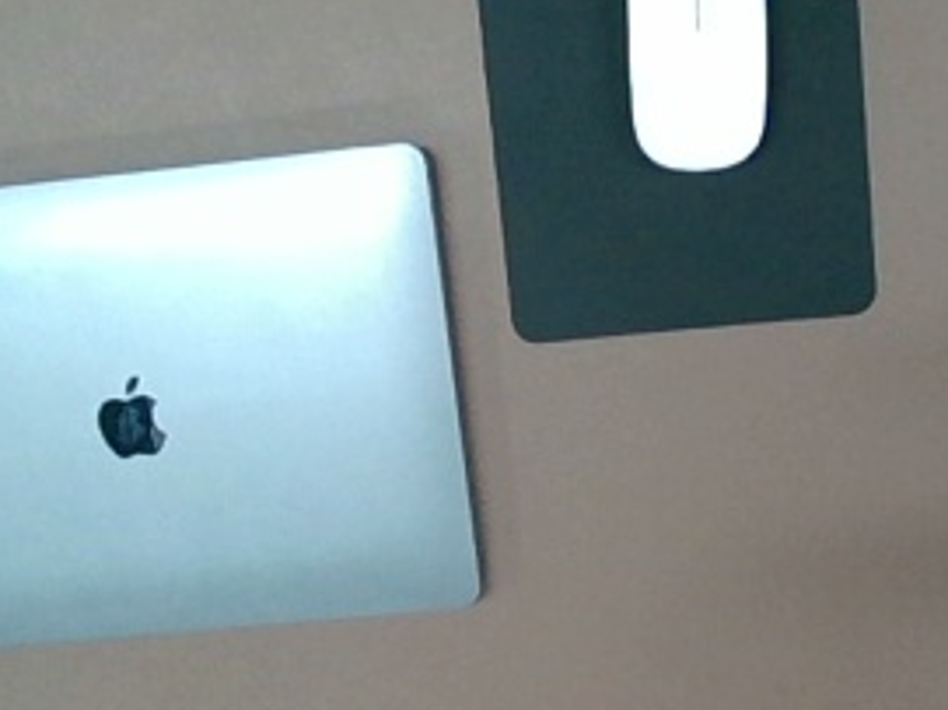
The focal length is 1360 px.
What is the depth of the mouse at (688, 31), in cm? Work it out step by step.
Real size ≈ 5.9 cm
Endpoints: (627, 31), (767, 31)
Size in the image = 767 − 627 = 140 px
Depth = focal length × real size ÷ size in the image = 1360 × 5.9 ÷ 140 = 57.3 cm
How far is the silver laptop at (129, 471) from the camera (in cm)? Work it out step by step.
Real size ≈ 21.1 cm
Endpoints: (97, 180), (147, 632)
Size in the image = √((147 − 97)² + (632 − 180)²) = 455 px
Depth = focal length × real size ÷ size in the image = 1360 × 21.1 ÷ 455 = 63.1 cm
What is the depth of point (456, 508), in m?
0.630
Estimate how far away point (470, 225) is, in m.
0.609
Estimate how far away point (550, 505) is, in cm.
63.4
